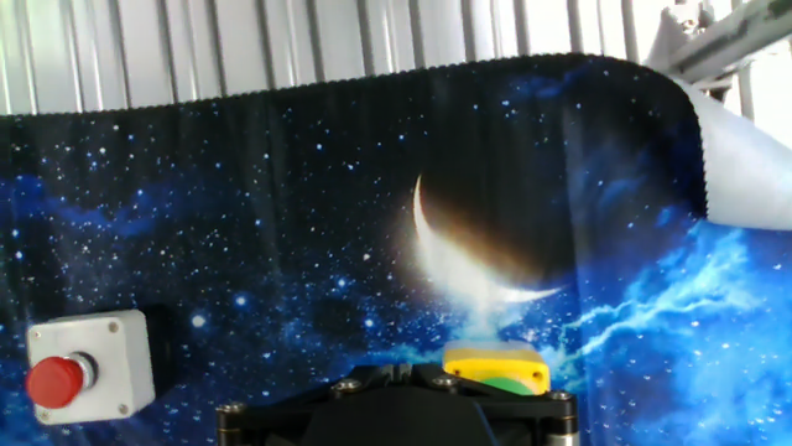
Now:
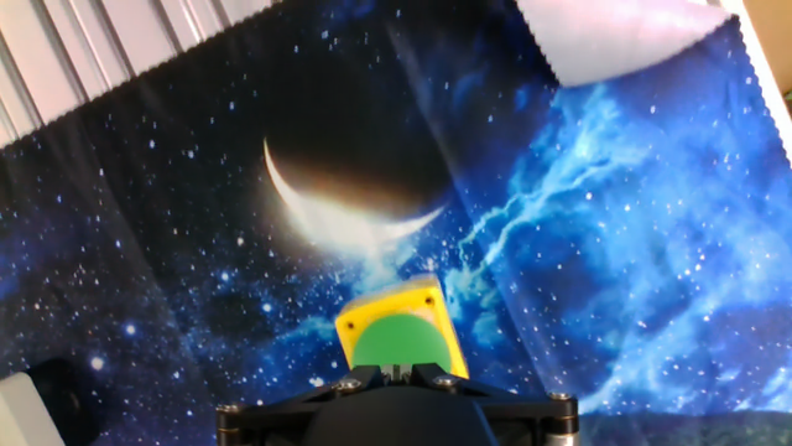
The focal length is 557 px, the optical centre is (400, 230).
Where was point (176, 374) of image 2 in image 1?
[267, 355]
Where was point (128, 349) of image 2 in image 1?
[231, 318]
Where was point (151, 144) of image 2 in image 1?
[318, 146]
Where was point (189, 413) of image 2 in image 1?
[265, 393]
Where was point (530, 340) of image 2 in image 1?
[597, 434]
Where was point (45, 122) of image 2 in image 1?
[228, 94]
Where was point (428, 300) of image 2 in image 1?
[536, 374]
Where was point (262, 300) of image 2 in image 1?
[368, 315]
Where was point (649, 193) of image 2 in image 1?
[749, 339]
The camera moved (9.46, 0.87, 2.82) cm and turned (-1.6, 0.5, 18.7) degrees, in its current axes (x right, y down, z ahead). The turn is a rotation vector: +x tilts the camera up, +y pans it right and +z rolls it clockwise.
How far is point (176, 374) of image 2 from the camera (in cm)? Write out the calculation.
Match in image 1: (267, 355)
Lens distortion: small
Without the rotation = (267, 355) rotated by (1.6, -0.5, -18.7) degrees = (307, 376)
Shift in x = 307 − 176 = 131 px
Pixels from centre = 307 − 400 = -93 px
Depth = (focal length × move right − pixels from centre × move ahead) / shift = (557 × 9.46 − (-93) × 2.82) / 131 = (5269.22 − (-262.26)) / 131 = 5531.48 / 131 = 42.2 cm
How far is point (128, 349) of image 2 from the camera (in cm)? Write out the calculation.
Match in image 1: (231, 318)
Lens distortion: small
Without the rotation = (231, 318) rotated by (1.6, -0.5, -18.7) degrees = (261, 353)
Shift in x = 261 − 128 = 133 px
Pixels from centre = 261 − 400 = -139 px
Depth = (focal length × move right − pixels from centre × move ahead) / shift = (557 × 9.46 − (-139) × 2.82) / 133 = (5269.22 − (-391.98)) / 133 = 5661.2 / 133 = 42.6 cm
